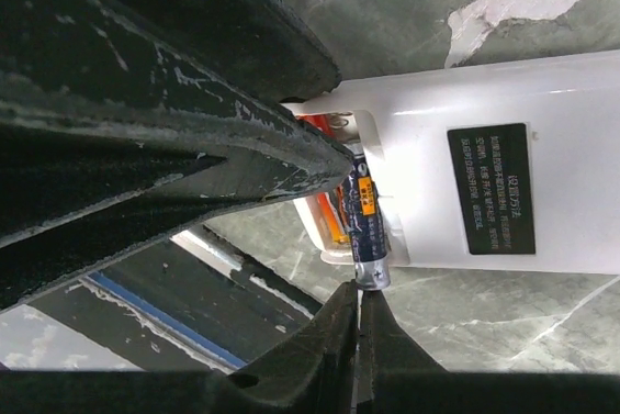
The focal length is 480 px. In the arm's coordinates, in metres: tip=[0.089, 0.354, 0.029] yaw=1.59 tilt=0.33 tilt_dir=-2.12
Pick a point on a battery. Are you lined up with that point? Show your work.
Battery: pixel (360, 194)
Spot straight below the gripper: (374, 255)
Error right in the image ≈ 0.002 m
Error up in the image ≈ 0.038 m
Image right, in the arm's axes = (cos(yaw), sin(yaw)) = (cos(1.59), sin(1.59)) = (-0.019, 1.000)
Image up, in the arm's axes = (-sin(yaw), cos(yaw)) = (-1.000, -0.019)
Move = error right · image right + error up · image up = 0.002 · (-0.019, 1.000) + 0.038 · (-1.000, -0.019) = (-0.038, 0.001) m
Goal = tip + move = (0.089, 0.354) + (-0.038, 0.001) = (0.051, 0.355) m
Distance to move = √((-0.038)² + 0.001²) = 0.038 m
Lined up (within 0.02 m)? 0.038 ≥ 0.02, so no
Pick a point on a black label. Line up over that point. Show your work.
Black label: pixel (489, 146)
Spot straight below the gripper: (374, 255)
Error right in the image ≈ 0.032 m
Error up in the image ≈ 0.056 m
Image right, in the arm's axes = (cos(yaw), sin(yaw)) = (cos(1.59), sin(1.59)) = (-0.019, 1.000)
Image up, in the arm's axes = (-sin(yaw), cos(yaw)) = (-1.000, -0.019)
Move = error right · image right + error up · image up = 0.032 · (-0.019, 1.000) + 0.056 · (-1.000, -0.019) = (-0.057, 0.031) m
Goal = tip + move = (0.089, 0.354) + (-0.057, 0.031) = (0.032, 0.385) m
Distance to move = √((-0.057)² + 0.031²) = 0.065 m
Lined up already (within 0.02 m)? 0.065 ≥ 0.02, so no
